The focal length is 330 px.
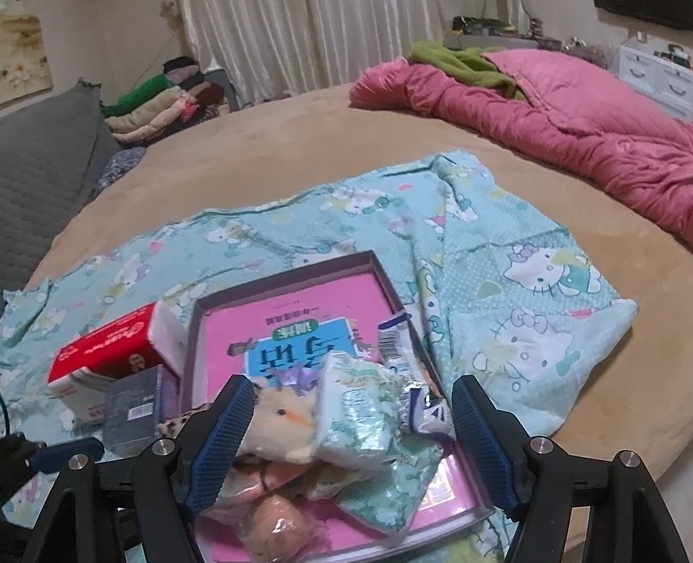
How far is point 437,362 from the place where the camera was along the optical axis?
10.51 inches

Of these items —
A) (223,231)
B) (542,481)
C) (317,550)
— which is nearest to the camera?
(542,481)

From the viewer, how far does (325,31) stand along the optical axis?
2142mm

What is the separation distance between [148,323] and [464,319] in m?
0.314

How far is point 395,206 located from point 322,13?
2605 mm

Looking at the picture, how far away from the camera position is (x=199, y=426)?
8.3 centimetres

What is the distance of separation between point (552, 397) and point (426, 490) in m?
0.126

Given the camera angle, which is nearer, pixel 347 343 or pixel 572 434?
pixel 572 434

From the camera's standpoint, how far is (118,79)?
1799 millimetres

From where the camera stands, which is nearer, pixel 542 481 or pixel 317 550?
pixel 542 481

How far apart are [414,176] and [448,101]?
14.78 inches

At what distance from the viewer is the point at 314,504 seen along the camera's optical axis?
207 mm

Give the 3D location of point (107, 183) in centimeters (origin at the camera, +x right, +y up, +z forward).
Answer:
(-103.3, 43.0, 109.4)

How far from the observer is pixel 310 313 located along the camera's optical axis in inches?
14.10

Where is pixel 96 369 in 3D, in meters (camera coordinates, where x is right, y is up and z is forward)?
(-0.255, -0.086, 0.253)

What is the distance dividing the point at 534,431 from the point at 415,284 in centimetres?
20.9

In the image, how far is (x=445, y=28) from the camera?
2309 mm

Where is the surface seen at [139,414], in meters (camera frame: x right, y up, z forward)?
(-0.178, -0.111, 0.223)

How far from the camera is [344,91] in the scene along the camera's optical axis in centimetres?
139.6

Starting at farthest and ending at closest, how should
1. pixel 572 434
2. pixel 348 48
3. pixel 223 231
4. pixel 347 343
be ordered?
pixel 348 48 → pixel 223 231 → pixel 347 343 → pixel 572 434

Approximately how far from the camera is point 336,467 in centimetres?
18.2

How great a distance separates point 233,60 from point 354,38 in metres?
1.028
